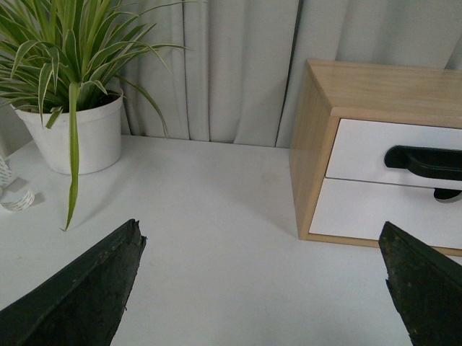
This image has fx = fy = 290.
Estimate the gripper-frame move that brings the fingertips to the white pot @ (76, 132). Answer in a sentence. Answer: Move the gripper 9.0 inches left, 3.2 inches down and 12.0 inches forward.
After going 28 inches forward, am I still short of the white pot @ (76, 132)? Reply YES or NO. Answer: NO.
